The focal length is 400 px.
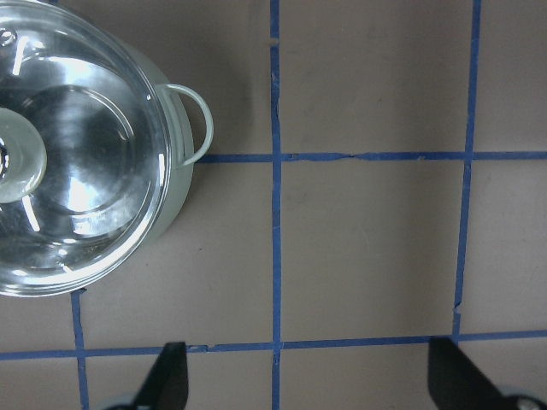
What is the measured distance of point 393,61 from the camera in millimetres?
458

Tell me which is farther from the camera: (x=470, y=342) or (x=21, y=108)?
(x=470, y=342)

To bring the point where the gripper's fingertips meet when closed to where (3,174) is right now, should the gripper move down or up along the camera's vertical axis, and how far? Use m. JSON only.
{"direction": "up", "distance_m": 0.079}

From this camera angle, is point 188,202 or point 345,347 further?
point 345,347

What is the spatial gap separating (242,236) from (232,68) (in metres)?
0.195

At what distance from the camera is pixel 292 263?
0.487m

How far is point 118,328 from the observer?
1.591 feet

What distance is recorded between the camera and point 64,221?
0.404 metres

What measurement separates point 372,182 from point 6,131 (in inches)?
14.42

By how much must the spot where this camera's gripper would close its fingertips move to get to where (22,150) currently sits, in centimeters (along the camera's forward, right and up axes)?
(12.3, -19.4, 9.7)

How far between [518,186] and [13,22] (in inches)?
22.20

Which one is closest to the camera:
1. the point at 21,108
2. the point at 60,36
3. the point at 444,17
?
the point at 60,36

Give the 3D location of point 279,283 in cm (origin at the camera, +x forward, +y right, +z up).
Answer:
(49.0, 0.0, -10.0)

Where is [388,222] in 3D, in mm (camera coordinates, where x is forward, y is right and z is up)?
(488, 135, -25)

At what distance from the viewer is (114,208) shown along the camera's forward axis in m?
0.418

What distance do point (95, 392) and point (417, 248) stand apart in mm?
445

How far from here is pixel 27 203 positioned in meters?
0.393

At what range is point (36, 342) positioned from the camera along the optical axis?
18.92 inches

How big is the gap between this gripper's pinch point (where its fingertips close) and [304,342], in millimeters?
366

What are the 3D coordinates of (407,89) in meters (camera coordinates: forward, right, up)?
(0.464, 0.151, 0.133)

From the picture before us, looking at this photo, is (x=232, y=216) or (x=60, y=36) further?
(x=232, y=216)

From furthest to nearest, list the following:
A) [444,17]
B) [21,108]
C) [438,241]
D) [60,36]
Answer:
[438,241] → [444,17] → [21,108] → [60,36]

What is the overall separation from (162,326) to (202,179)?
0.190 m

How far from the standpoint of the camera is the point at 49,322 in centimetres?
47.8

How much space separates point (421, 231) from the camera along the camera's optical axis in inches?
19.39

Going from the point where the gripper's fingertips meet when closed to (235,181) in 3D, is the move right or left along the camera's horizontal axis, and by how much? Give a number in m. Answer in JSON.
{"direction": "left", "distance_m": 0.062}

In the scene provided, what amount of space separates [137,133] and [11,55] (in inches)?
5.16
